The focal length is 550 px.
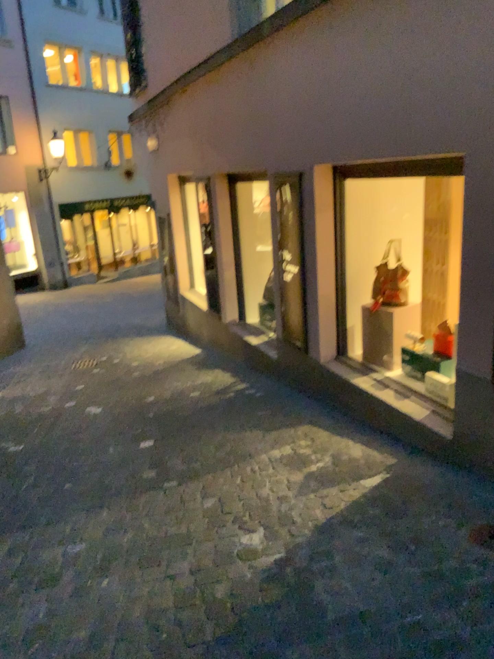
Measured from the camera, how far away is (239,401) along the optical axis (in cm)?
450

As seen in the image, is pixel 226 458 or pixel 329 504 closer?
pixel 329 504

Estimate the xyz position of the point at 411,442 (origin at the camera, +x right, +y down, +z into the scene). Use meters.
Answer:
(0.98, 0.71, 3.25)

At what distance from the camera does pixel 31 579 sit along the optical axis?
2324mm

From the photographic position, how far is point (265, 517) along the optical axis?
2625 mm

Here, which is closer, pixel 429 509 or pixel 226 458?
pixel 429 509

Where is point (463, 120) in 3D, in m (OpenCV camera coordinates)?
(1.01, -0.93, 2.55)

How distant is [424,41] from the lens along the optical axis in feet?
8.84

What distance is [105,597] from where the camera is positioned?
214 cm

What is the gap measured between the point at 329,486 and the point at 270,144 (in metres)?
2.87

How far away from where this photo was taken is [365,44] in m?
3.16

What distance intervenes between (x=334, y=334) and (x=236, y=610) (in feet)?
8.59

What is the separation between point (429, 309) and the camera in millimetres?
4547

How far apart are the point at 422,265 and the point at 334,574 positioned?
296cm

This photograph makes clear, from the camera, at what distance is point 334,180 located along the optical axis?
12.8 feet

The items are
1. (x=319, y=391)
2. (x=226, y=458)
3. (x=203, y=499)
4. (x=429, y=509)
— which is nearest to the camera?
(x=429, y=509)

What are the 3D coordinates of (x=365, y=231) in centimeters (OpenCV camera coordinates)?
(91, -69, 420)

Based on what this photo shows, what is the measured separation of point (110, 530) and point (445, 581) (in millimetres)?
1547

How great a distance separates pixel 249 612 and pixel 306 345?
2679 mm

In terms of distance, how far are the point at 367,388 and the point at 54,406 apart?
9.36ft

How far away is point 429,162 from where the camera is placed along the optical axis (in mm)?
2908

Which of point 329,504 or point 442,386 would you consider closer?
point 329,504

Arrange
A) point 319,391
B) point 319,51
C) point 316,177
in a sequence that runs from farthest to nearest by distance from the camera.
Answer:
point 319,391
point 316,177
point 319,51
